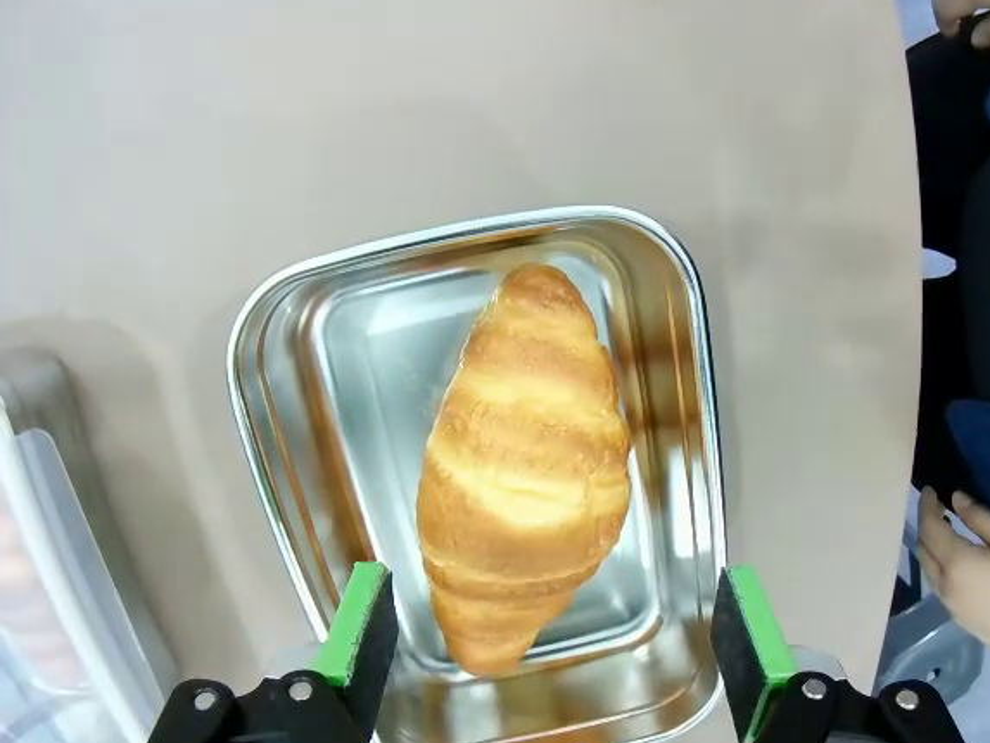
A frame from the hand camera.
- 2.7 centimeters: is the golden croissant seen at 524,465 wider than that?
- Yes.
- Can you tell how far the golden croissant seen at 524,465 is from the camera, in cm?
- About 17.6 centimeters.
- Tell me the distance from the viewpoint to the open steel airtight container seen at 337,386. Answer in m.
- About 0.205 meters.
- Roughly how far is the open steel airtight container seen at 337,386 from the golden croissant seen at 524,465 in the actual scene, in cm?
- About 7.6 centimeters.
